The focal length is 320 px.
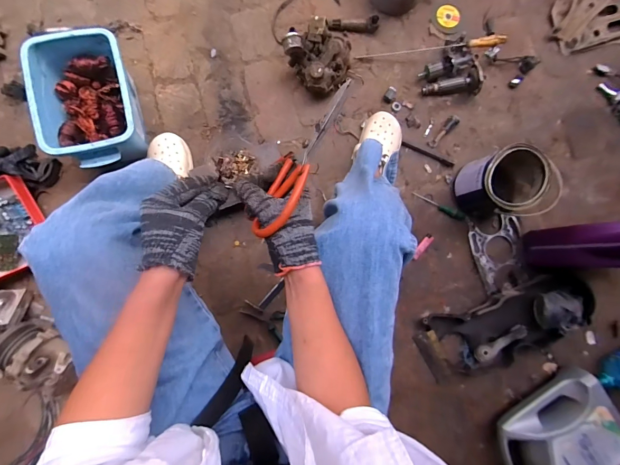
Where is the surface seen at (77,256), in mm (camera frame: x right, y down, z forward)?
(-259, 27, 361)

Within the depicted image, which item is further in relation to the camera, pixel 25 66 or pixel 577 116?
pixel 577 116

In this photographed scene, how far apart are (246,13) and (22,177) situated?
686 millimetres

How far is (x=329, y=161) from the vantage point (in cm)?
84.9

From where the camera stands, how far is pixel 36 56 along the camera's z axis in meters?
0.69

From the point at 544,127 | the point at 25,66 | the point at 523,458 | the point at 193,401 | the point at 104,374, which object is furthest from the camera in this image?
the point at 544,127

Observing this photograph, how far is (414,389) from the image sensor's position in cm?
81.7

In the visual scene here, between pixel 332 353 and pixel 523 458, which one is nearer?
pixel 332 353

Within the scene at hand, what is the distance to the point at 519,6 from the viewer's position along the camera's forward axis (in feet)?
2.87

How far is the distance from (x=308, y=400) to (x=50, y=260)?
325 mm

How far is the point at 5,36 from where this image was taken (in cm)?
81.5

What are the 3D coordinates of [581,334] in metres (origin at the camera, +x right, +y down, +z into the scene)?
(0.689, 0.258, 0.824)

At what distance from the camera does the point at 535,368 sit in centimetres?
82.2

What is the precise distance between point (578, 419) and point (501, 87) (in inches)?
32.94

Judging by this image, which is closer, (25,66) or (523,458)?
(25,66)

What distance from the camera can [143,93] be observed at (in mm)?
843

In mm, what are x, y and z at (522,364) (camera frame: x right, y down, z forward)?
(536, 333, 819)

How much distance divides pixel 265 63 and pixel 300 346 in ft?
2.45

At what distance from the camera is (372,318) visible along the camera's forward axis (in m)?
0.40

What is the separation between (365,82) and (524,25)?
1.477 ft

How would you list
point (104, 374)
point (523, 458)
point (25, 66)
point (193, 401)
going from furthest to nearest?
1. point (523, 458)
2. point (25, 66)
3. point (193, 401)
4. point (104, 374)

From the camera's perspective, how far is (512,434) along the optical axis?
0.78m

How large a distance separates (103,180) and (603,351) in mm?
1164
